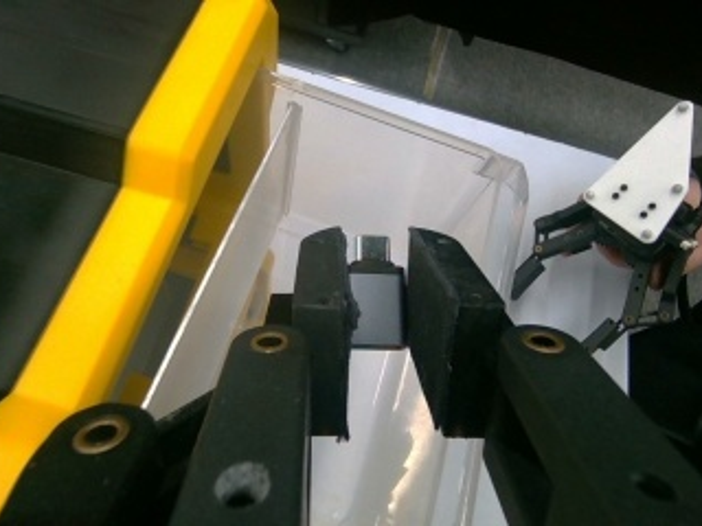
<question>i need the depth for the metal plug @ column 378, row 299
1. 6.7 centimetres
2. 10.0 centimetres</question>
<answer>2.</answer>
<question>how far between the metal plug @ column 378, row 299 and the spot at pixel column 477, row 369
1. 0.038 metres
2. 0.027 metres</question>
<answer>2.</answer>
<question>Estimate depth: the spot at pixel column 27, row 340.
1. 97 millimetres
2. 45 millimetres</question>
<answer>1.</answer>
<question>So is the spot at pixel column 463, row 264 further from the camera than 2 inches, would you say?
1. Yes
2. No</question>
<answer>1.</answer>
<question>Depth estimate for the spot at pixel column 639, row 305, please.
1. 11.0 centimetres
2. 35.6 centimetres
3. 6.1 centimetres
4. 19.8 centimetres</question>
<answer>2.</answer>
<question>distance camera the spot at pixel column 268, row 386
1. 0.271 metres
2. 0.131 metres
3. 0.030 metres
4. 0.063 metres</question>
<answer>4.</answer>
